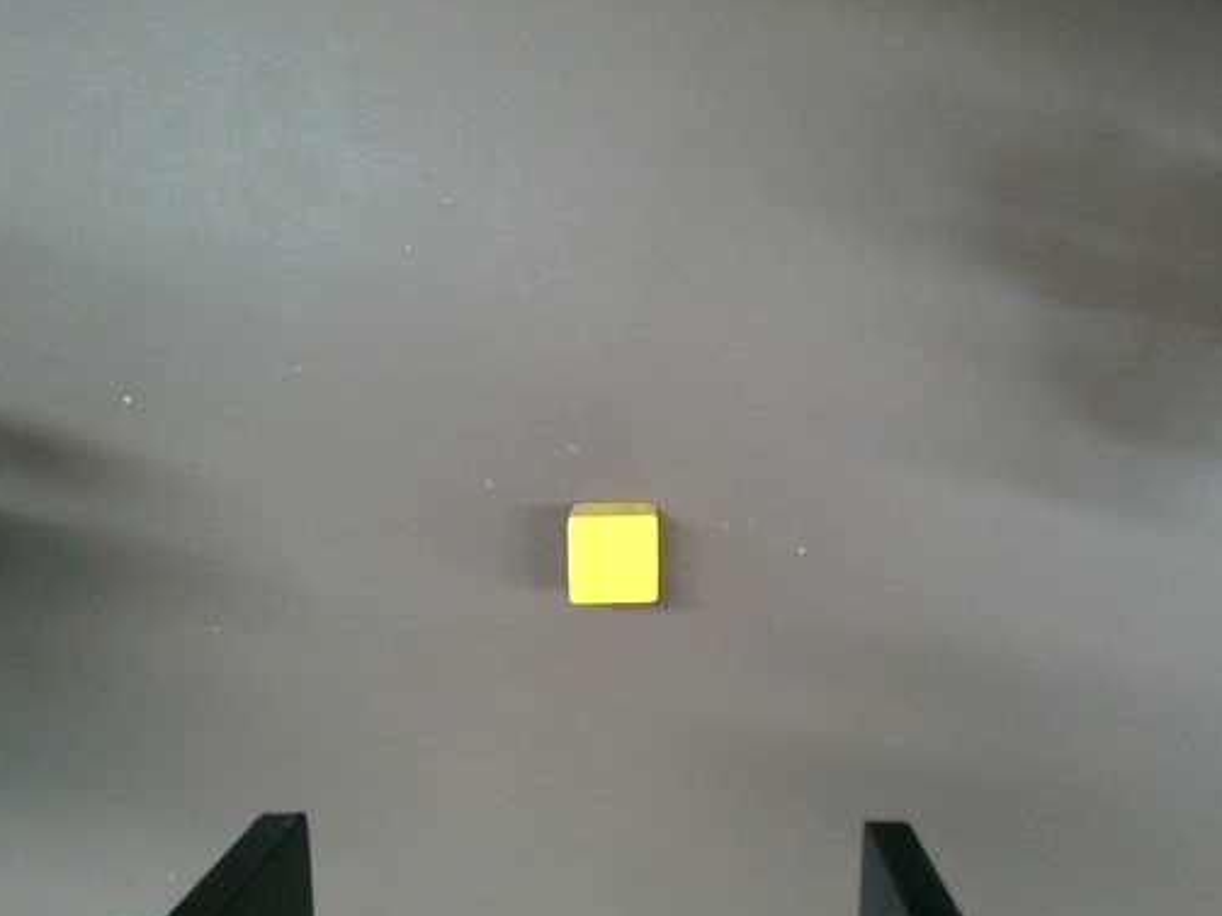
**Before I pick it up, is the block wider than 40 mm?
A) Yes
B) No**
A

